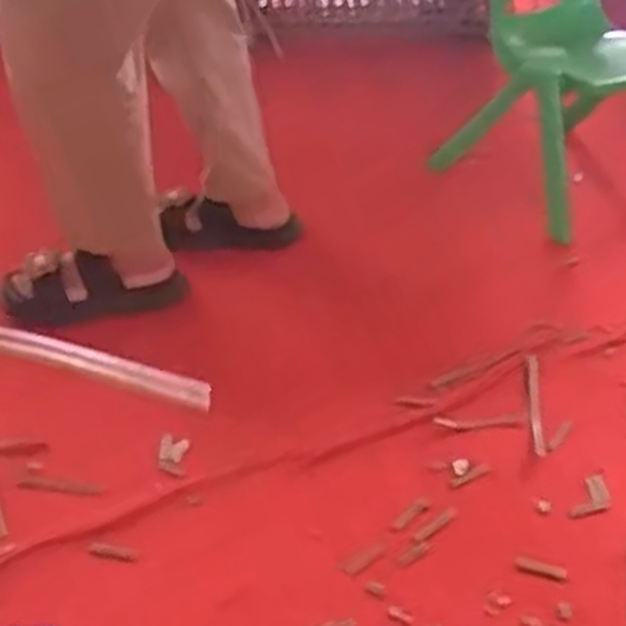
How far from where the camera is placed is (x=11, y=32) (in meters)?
1.264

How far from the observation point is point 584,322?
4.854 ft

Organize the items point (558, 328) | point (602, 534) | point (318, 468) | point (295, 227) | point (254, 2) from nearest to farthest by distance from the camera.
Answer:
point (602, 534) < point (318, 468) < point (558, 328) < point (295, 227) < point (254, 2)

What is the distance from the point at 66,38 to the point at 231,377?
0.523 m

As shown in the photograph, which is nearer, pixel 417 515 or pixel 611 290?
pixel 417 515

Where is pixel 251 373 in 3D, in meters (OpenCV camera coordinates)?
(-0.090, 0.089, 1.466)

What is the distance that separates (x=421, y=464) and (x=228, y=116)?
1.976ft

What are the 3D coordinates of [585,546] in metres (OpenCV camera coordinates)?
(0.310, 0.265, 1.102)

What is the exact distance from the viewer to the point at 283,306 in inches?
60.96

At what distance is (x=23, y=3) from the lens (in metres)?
1.252

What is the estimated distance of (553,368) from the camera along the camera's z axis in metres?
1.363

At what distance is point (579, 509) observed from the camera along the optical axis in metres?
1.141

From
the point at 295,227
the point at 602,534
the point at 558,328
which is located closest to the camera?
the point at 602,534

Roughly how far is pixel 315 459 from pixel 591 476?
1.115 ft

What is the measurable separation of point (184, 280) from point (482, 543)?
2.106ft

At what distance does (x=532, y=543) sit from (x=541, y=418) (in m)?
0.207

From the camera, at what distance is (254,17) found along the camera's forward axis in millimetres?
2512

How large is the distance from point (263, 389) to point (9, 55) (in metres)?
0.567

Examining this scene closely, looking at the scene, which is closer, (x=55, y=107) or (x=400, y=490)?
(x=400, y=490)

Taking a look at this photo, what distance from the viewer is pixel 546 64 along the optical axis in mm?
1631

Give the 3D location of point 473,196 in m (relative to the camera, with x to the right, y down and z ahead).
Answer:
(0.291, -0.211, 1.768)

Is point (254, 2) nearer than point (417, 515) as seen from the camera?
No

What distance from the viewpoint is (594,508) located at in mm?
1142
